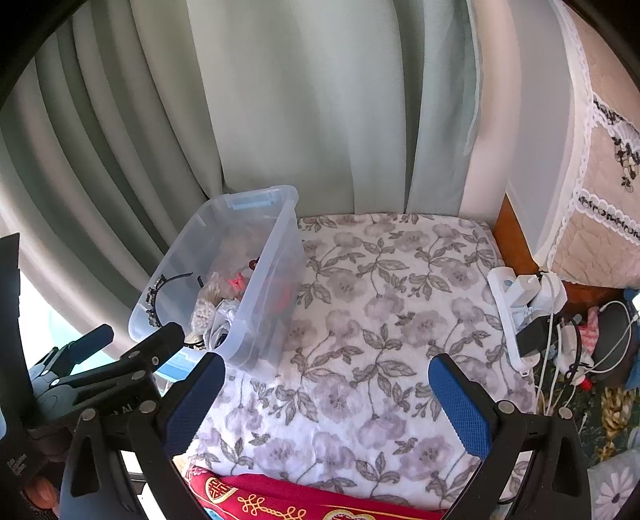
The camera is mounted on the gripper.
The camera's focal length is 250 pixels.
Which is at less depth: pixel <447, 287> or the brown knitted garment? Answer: I can't spot any brown knitted garment.
